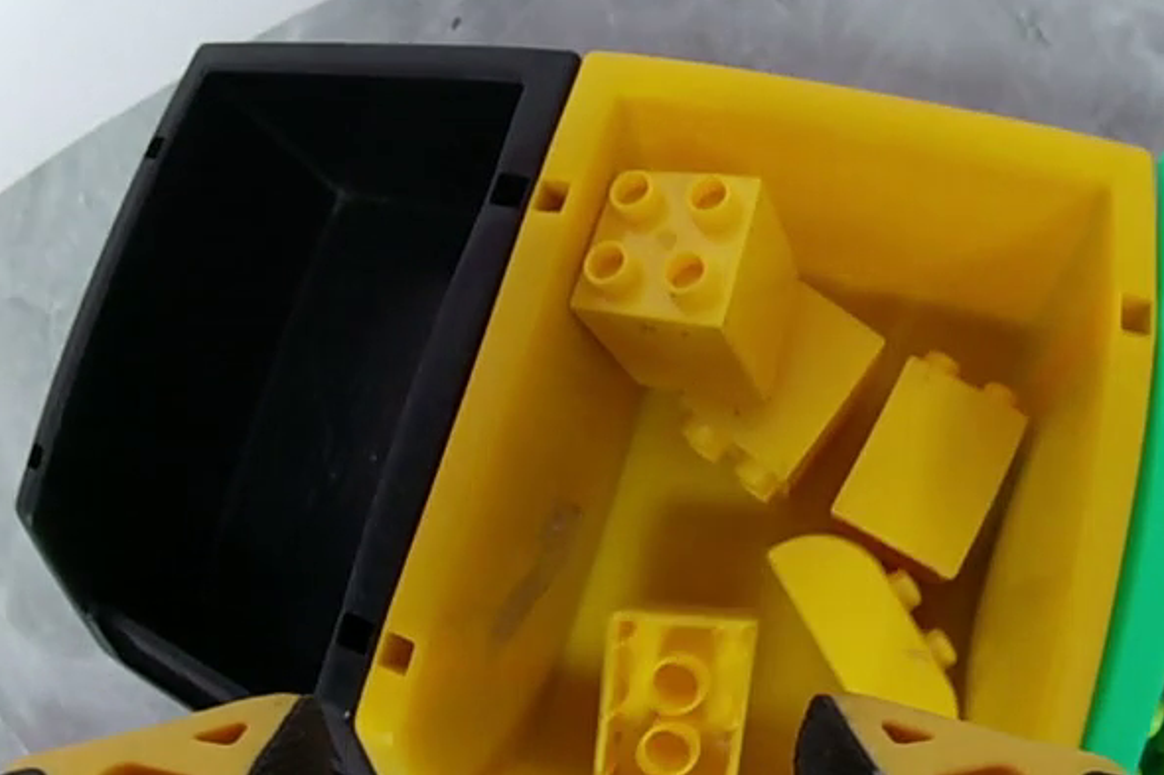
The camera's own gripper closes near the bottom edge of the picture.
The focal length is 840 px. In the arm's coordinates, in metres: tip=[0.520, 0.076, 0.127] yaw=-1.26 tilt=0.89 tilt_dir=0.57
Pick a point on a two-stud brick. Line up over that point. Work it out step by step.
Two-stud brick: at (669, 708)
Going straight down, the gripper lands at: (685, 694)
Gap right in the picture ≈ -0.003 m
Gap up in the picture ≈ -0.003 m
Picture right, in the arm's axes = (cos(yaw), sin(yaw)) = (cos(-1.26), sin(-1.26)) = (0.306, -0.952)
Picture up, in the arm's axes = (-sin(yaw), cos(yaw)) = (0.952, 0.306)
Move = gap right · picture right + gap up · picture up = -0.003 · (0.306, -0.952) + (-0.003) · (0.952, 0.306) = (-0.004, 0.002) m
New position = tip + move = (0.520, 0.076) + (-0.004, 0.002) = (0.516, 0.078) m
Distance to move = √((-0.004)² + 0.002²) = 0.004 m
Lined up already (within 0.02 m)? 0.004 < 0.02, so yes
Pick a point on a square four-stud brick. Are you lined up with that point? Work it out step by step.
Square four-stud brick: at (683, 255)
Going straight down, the gripper lands at: (685, 694)
Gap right in the picture ≈ 0.011 m
Gap up in the picture ≈ 0.079 m
Picture right, in the arm's axes = (cos(yaw), sin(yaw)) = (cos(-1.26), sin(-1.26)) = (0.306, -0.952)
Picture up, in the arm's axes = (-sin(yaw), cos(yaw)) = (0.952, 0.306)
Move = gap right · picture right + gap up · picture up = 0.011 · (0.306, -0.952) + 0.079 · (0.952, 0.306) = (0.079, 0.014) m
New position = tip + move = (0.520, 0.076) + (0.079, 0.014) = (0.599, 0.090) m
Distance to move = √(0.079² + 0.014²) = 0.080 m
Lined up (within 0.02 m)? 0.080 ≥ 0.02, so no
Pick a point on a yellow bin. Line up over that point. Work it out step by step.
Yellow bin: at (851, 127)
Going straight down, the gripper lands at: (685, 694)
Gap right in the picture ≈ 0.045 m
Gap up in the picture ≈ 0.101 m
Picture right, in the arm's axes = (cos(yaw), sin(yaw)) = (cos(-1.26), sin(-1.26)) = (0.306, -0.952)
Picture up, in the arm's axes = (-sin(yaw), cos(yaw)) = (0.952, 0.306)
Move = gap right · picture right + gap up · picture up = 0.045 · (0.306, -0.952) + 0.101 · (0.952, 0.306) = (0.110, -0.012) m
New position = tip + move = (0.520, 0.076) + (0.110, -0.012) = (0.630, 0.064) m
Distance to move = √(0.110² + (-0.012)²) = 0.111 m
Lined up already (within 0.02 m)? 0.111 ≥ 0.02, so no
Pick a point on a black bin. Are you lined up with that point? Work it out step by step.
Black bin: at (377, 68)
Going straight down, the gripper lands at: (685, 694)
Gap right in the picture ≈ -0.056 m
Gap up in the picture ≈ 0.138 m
Picture right, in the arm's axes = (cos(yaw), sin(yaw)) = (cos(-1.26), sin(-1.26)) = (0.306, -0.952)
Picture up, in the arm's axes = (-sin(yaw), cos(yaw)) = (0.952, 0.306)
Move = gap right · picture right + gap up · picture up = -0.056 · (0.306, -0.952) + 0.138 · (0.952, 0.306) = (0.114, 0.096) m
New position = tip + move = (0.520, 0.076) + (0.114, 0.096) = (0.634, 0.172) m
Distance to move = √(0.114² + 0.096²) = 0.149 m
Lined up (within 0.02 m)? 0.149 ≥ 0.02, so no
